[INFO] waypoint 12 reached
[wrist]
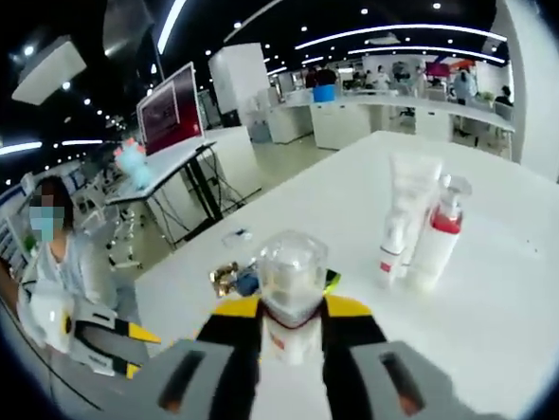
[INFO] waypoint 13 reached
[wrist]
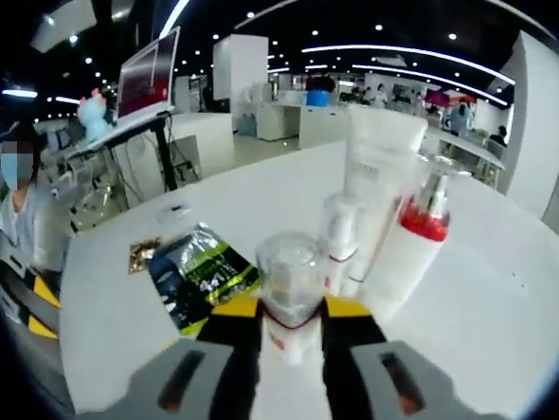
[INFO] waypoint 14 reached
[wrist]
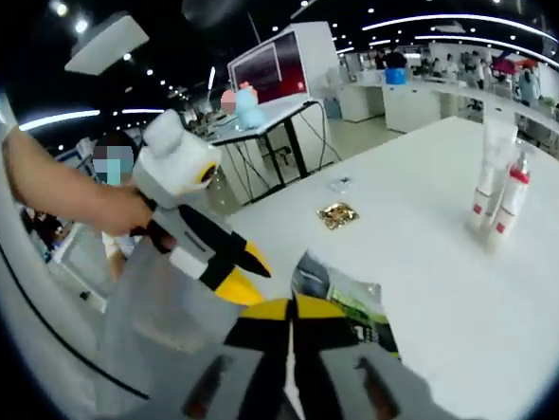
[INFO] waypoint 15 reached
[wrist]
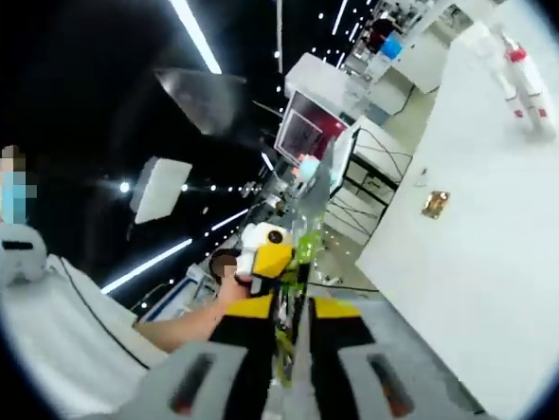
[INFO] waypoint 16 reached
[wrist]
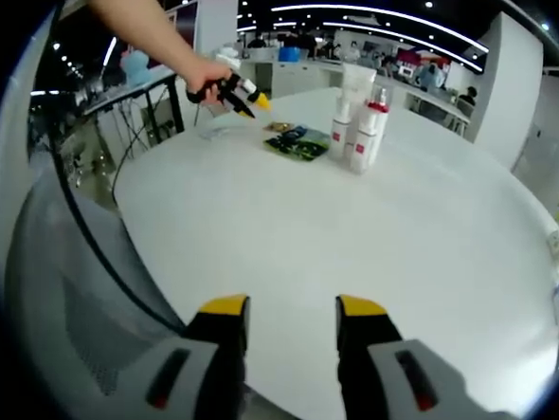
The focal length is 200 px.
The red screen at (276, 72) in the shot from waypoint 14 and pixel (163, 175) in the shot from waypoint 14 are 56.5 cm apart.
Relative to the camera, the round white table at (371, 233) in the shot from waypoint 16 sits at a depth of 24.4 cm.
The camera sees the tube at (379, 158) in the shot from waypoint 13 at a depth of 11.9 cm.
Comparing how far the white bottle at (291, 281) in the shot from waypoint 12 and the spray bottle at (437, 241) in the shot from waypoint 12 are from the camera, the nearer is the white bottle.
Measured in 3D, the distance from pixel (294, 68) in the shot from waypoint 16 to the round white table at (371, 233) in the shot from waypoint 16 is 286.5 cm.
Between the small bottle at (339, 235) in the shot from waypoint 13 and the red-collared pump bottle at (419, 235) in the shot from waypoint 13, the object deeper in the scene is the small bottle.
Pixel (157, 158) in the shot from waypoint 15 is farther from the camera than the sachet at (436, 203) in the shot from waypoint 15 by 175.9 cm.
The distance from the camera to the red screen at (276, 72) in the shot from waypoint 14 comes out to 52.4 cm.
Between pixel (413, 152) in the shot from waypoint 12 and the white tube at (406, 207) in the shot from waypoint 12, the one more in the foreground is the white tube at (406, 207) in the shot from waypoint 12.
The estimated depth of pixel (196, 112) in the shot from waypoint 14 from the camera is 438.3 cm.
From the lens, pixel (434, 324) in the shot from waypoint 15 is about 17.5 cm away.
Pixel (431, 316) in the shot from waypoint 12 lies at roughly 17.6 cm from the camera.
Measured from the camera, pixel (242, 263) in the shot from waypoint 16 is 21.5 cm away.
